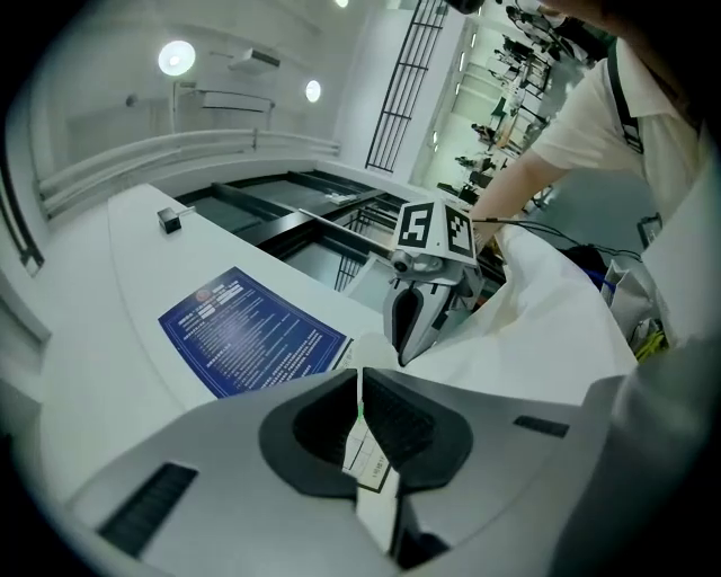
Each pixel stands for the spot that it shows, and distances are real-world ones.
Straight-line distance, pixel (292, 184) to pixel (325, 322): 3.53 metres.
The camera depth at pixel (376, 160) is 4.10 metres.
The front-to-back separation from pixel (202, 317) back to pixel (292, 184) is 2.64 metres.
